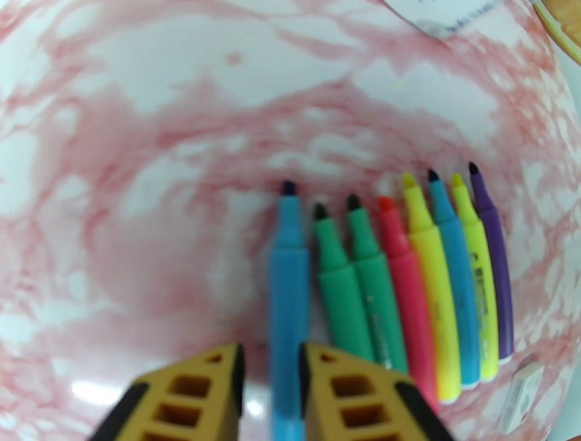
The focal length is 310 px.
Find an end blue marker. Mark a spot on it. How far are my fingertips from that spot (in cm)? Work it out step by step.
Where the fingertips would meet: pixel (282, 359), depth ≈ 9.0 cm
End blue marker: pixel (289, 290), depth ≈ 10.6 cm
Ahead = object depth − fingertip depth = 10.6 − 9.0 = 1.6 cm
Right of the fingertips ≈ 0.3 cm
Down from the fingertips ≈ -2.0 cm
Distance = √(ahead² + right² + down²) = √(1.6² + 0.3² + (-2.0)²) = 2.6 cm
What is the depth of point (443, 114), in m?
0.140
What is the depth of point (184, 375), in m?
0.069
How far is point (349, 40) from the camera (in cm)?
13.6
